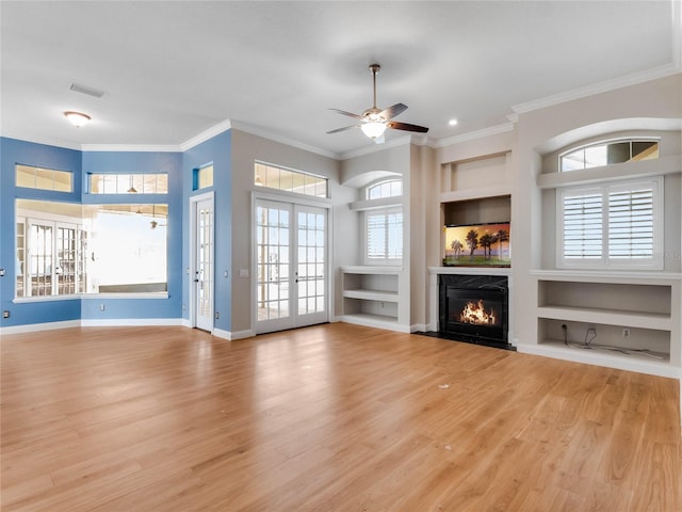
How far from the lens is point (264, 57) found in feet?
12.5

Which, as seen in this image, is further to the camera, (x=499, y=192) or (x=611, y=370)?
(x=499, y=192)

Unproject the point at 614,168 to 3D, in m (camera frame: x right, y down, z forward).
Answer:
(3.45, -1.11, 4.51)

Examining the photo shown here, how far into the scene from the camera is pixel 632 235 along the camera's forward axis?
4.60 meters

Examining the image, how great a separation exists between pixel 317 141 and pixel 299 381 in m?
4.42

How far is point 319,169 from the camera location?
7.07 m

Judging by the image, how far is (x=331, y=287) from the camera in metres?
7.21

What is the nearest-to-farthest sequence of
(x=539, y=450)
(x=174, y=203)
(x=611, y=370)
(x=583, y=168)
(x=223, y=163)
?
1. (x=539, y=450)
2. (x=611, y=370)
3. (x=583, y=168)
4. (x=223, y=163)
5. (x=174, y=203)

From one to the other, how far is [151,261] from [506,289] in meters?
6.62

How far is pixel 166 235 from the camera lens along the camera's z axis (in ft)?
23.2

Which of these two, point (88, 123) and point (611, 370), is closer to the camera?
point (611, 370)

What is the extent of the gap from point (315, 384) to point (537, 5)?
4.02m

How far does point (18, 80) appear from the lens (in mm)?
4289

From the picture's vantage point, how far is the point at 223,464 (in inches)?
90.0

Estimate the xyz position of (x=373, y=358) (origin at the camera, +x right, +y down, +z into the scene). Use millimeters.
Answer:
(424, 1343, 4656)

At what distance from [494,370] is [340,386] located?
1896 millimetres

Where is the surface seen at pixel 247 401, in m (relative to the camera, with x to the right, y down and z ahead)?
(-0.86, 1.34, 3.29)

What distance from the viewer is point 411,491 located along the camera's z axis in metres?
2.03

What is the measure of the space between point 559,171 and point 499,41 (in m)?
2.50

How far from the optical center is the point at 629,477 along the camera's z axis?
2.17 m

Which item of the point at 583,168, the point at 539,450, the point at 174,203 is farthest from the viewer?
the point at 174,203

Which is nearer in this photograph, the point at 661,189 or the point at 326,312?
the point at 661,189

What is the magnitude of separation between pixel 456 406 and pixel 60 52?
5.27m
